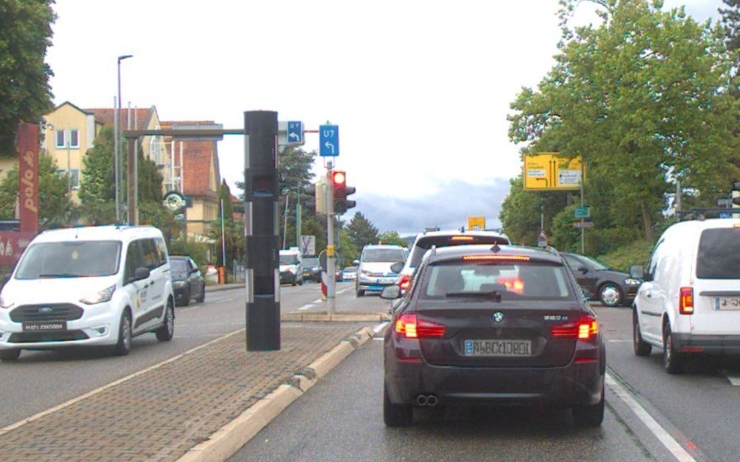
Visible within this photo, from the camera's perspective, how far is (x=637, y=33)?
60087 millimetres

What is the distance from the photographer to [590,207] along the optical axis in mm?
69955

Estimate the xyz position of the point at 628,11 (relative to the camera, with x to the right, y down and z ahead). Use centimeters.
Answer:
(1157, -938, 5865)

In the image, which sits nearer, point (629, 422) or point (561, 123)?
point (629, 422)

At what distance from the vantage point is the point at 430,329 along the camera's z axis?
405 inches

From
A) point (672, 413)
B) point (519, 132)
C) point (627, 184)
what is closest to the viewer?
point (672, 413)

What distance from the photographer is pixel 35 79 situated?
46.6 m

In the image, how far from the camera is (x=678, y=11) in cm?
5824

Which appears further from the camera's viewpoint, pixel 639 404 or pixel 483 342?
pixel 639 404

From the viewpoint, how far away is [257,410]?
11453mm

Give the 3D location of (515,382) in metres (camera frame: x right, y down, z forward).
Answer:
(1.11, 1.11, 10.09)

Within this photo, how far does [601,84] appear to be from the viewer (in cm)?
5807

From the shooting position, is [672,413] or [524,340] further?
[672,413]

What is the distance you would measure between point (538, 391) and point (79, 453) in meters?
3.37

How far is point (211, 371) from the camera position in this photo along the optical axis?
15.0 meters

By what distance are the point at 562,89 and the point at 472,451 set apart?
5169 centimetres

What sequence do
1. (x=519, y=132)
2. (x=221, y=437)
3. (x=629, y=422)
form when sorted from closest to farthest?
1. (x=221, y=437)
2. (x=629, y=422)
3. (x=519, y=132)

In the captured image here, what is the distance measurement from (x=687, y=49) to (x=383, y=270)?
19.9m

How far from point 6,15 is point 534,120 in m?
27.6

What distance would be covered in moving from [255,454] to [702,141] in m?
51.9

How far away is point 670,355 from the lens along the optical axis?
1576cm

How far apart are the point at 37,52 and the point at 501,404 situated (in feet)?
121

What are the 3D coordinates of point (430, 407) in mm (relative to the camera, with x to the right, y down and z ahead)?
(470, 1303, 10257)
